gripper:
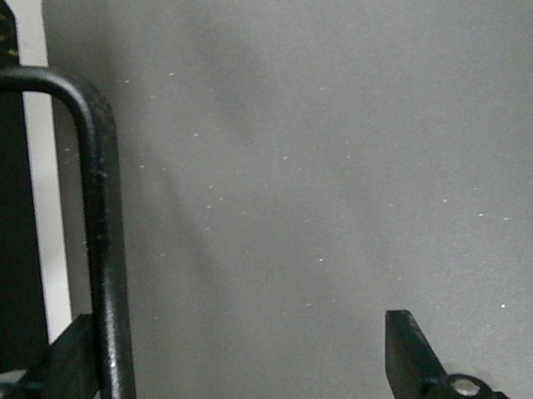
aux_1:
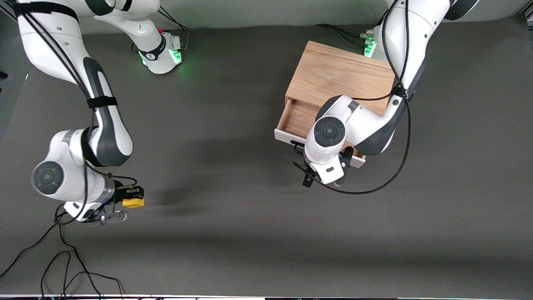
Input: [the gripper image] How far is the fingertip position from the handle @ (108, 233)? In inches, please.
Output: ~2.6 inches
